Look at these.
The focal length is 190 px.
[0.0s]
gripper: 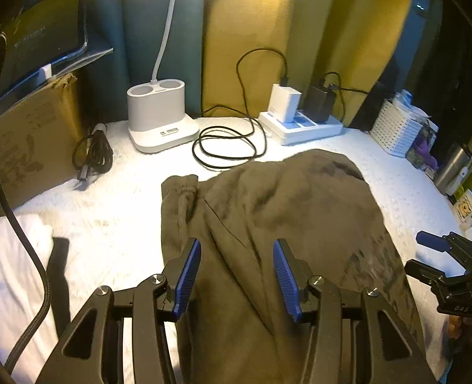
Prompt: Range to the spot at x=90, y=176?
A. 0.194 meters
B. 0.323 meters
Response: A.

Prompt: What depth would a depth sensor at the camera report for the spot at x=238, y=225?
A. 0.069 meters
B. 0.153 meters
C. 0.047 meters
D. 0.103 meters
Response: B.

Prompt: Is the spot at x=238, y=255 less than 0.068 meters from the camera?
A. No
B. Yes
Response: A.

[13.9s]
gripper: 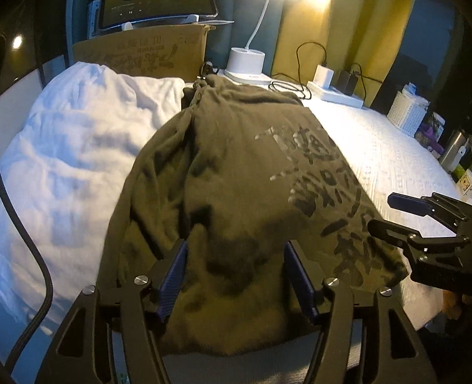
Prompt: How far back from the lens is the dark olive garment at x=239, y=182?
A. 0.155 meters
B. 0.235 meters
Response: A.

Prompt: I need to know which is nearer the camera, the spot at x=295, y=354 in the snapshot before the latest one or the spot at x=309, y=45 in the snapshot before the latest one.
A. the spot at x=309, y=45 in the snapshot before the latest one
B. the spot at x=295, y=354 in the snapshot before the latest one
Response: B.

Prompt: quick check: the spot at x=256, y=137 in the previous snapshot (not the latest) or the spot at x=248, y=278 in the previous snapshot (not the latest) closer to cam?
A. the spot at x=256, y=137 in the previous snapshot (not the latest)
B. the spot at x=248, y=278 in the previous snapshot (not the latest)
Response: B.

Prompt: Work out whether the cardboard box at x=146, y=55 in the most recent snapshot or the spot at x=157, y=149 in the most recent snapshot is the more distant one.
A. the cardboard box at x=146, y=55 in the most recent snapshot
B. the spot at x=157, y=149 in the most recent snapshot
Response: A.

